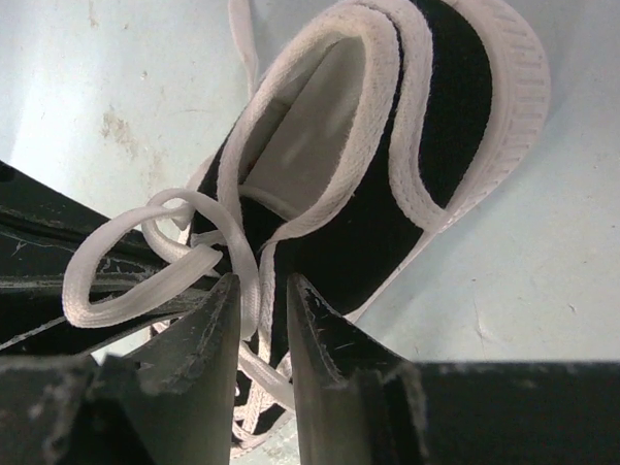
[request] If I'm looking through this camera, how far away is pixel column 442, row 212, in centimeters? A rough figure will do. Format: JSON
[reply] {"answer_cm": 13}
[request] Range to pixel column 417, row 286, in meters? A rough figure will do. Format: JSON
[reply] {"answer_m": 0.19}
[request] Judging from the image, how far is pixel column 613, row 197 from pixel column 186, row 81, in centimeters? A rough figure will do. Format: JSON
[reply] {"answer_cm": 19}
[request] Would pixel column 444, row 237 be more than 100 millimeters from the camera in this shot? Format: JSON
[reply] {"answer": true}
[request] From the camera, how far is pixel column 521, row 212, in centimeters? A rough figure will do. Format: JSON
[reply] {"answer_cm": 17}
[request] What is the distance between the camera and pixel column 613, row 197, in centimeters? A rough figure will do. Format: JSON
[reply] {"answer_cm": 15}
